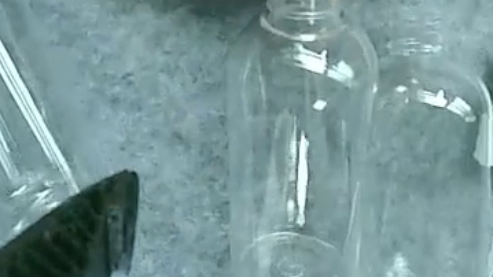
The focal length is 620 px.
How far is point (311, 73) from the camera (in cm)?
21.5
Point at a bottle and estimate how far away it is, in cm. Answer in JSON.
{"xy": [302, 69], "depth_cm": 21.5}
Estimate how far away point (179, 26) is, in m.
0.209
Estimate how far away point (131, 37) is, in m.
0.209
